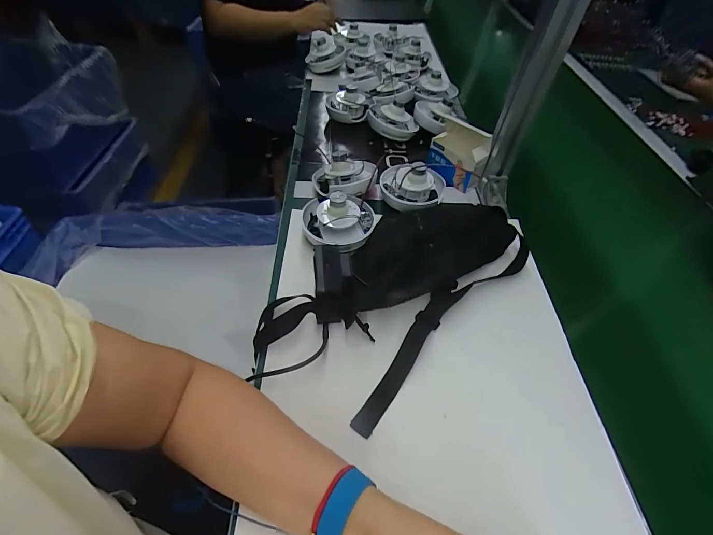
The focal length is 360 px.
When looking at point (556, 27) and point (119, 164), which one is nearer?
point (556, 27)

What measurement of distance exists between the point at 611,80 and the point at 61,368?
1.36 metres

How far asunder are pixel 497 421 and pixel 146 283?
2.644 feet

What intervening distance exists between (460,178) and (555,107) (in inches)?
6.39

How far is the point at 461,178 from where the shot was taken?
0.60 metres

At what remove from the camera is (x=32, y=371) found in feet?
0.68

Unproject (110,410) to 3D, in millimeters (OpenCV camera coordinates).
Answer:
(-195, 113, 286)

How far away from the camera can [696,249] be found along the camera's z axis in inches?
26.26

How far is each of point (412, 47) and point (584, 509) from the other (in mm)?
879

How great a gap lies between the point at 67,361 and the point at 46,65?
1444 millimetres

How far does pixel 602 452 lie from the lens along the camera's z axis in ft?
1.21

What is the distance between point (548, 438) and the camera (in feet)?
1.25

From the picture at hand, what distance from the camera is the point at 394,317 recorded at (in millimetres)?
445

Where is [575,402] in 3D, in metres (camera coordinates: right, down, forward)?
(0.237, 0.146, 0.392)

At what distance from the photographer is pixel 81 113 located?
3.553 ft

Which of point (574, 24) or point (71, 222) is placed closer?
point (574, 24)

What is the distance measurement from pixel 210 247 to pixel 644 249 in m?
0.90

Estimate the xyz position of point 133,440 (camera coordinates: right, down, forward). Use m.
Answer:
(-0.187, 0.146, 0.304)

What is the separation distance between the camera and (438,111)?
702mm

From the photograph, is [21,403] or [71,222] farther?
[71,222]

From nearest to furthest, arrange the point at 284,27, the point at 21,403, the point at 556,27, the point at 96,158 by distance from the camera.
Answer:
the point at 21,403 → the point at 556,27 → the point at 284,27 → the point at 96,158

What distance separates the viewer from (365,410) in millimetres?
389

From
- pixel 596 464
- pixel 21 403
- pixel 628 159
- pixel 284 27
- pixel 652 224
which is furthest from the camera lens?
pixel 284 27
